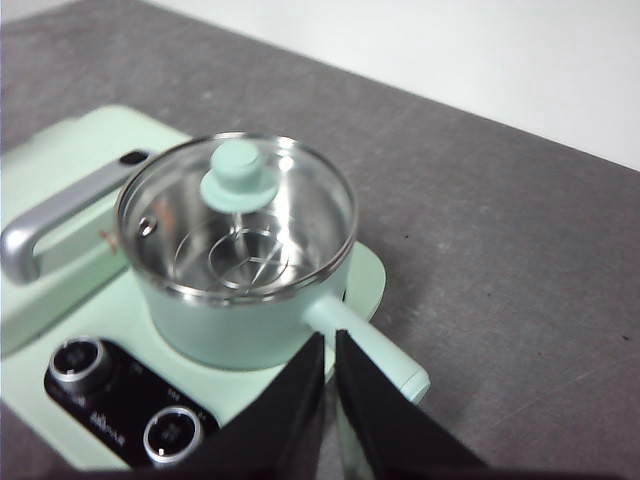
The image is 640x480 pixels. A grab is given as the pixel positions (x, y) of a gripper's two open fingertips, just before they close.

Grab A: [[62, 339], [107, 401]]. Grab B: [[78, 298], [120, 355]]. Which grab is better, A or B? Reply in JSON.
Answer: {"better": "A", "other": "slips"}

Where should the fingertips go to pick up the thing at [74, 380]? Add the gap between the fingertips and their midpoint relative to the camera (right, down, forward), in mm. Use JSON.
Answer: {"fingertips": [[61, 336], [109, 404]], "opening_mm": 67, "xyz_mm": [-162, 87, 302]}

